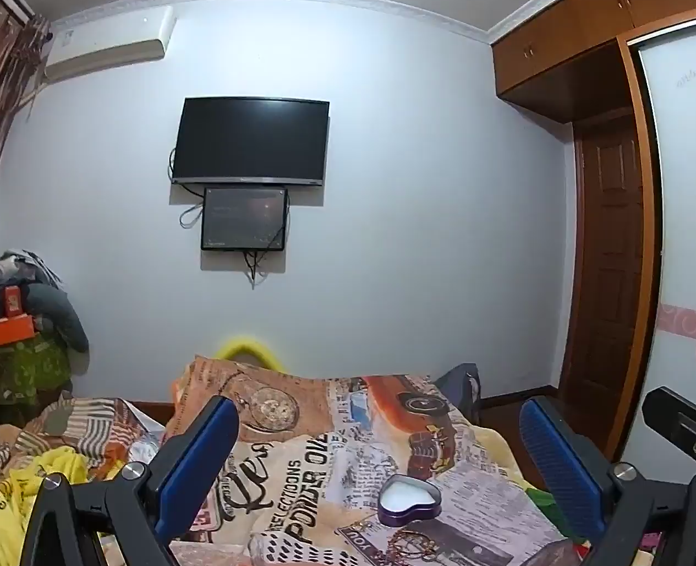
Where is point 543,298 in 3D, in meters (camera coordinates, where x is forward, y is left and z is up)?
(2.005, -1.316, -0.088)

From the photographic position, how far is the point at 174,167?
4.498 ft

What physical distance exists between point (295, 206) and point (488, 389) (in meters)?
1.600

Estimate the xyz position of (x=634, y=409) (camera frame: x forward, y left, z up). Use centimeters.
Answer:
(90.8, -112.6, -49.1)

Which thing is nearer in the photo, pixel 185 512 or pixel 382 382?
pixel 185 512

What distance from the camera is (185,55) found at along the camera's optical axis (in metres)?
1.369

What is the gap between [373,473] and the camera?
52.8 centimetres

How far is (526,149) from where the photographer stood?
1.878 meters

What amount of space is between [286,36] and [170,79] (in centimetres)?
66.3

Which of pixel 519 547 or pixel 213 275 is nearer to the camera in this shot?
pixel 519 547

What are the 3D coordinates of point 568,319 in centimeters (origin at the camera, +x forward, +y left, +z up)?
(198.0, -152.3, -23.4)

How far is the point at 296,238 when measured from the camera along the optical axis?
1.609 metres

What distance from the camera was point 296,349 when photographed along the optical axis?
1651mm

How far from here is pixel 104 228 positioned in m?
1.372

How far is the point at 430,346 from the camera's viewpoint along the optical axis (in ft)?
5.976

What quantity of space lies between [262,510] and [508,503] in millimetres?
388

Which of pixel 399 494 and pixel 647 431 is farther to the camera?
pixel 647 431

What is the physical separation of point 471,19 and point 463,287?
1781 mm

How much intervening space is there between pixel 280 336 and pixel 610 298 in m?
1.950

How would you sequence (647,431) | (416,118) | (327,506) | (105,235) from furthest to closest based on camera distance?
1. (416,118)
2. (105,235)
3. (647,431)
4. (327,506)

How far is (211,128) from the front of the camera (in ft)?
4.571

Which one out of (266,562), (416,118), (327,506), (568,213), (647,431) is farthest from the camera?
(568,213)

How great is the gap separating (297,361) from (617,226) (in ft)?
6.713
